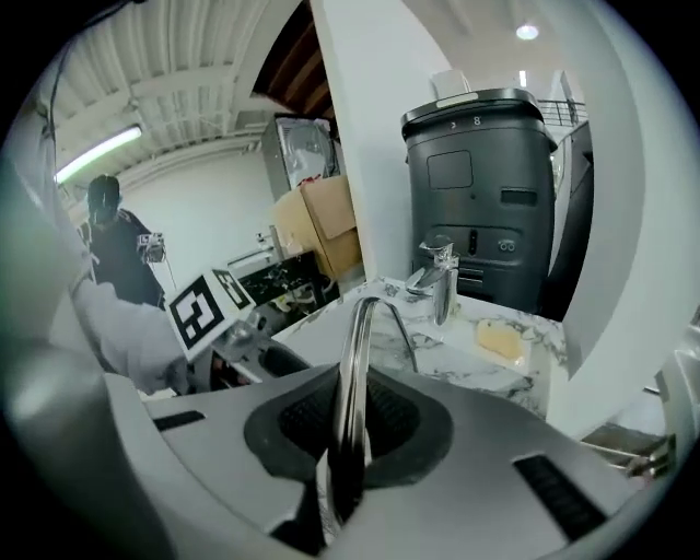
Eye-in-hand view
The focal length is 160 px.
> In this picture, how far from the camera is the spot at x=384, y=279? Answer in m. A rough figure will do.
0.46 m
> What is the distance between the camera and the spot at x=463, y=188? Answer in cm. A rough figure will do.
45 cm
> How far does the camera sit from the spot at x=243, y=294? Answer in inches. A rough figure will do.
7 in
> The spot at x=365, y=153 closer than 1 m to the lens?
yep
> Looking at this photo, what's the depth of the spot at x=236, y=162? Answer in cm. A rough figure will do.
232 cm
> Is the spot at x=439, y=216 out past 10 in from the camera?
yep
